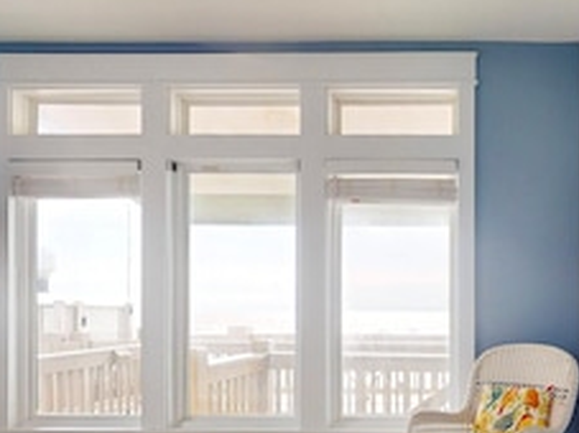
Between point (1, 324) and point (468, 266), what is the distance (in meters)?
2.46

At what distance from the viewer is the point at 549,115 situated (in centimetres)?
335

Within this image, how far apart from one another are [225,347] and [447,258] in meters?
1.31

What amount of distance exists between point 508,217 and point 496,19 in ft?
3.17

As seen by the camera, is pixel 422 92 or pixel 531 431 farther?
pixel 422 92

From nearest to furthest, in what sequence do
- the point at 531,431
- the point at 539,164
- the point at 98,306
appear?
1. the point at 531,431
2. the point at 539,164
3. the point at 98,306

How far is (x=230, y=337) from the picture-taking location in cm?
381

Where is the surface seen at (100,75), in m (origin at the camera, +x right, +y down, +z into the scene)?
(-0.89, -0.70, 4.02)

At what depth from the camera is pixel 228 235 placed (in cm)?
385

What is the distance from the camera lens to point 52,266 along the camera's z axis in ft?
13.5

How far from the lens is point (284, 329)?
3.72m

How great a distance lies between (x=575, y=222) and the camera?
10.6 ft

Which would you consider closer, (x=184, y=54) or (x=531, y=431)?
(x=531, y=431)

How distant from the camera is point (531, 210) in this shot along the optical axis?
3.31 meters

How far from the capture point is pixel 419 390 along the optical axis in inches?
137

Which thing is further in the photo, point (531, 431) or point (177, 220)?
point (177, 220)

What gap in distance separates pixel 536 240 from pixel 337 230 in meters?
1.06

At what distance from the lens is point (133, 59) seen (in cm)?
398

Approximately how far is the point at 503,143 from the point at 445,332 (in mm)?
1050

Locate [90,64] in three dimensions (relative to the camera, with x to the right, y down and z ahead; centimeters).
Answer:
(-94, -75, 403)

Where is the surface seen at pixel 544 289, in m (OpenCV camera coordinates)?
(1.31, 0.36, 3.23)

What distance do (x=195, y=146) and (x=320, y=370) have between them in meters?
1.34

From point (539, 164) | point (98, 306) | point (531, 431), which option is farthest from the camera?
point (98, 306)
